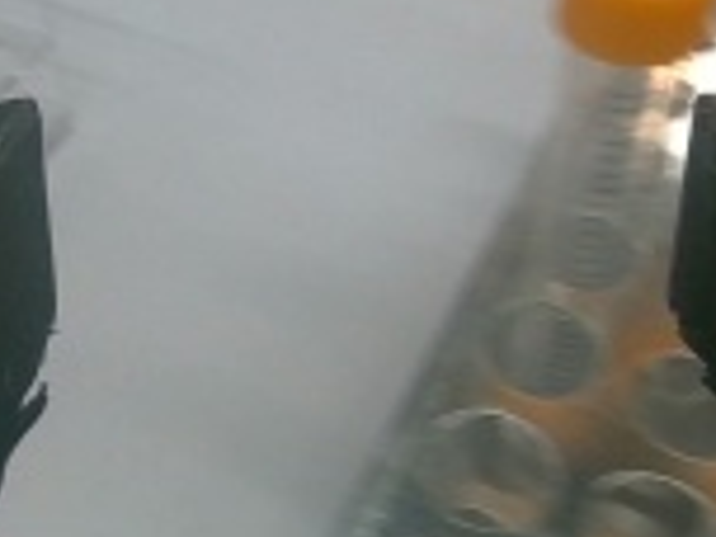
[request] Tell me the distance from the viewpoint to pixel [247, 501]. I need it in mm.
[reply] Roughly 225 millimetres
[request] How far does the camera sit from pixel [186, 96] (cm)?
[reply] Roughly 31 centimetres
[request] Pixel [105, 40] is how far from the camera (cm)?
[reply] Roughly 32 centimetres
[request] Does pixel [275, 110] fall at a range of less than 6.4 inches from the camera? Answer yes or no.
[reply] No
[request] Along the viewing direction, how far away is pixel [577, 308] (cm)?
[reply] Roughly 17 centimetres
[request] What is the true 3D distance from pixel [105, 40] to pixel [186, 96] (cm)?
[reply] Roughly 4 centimetres
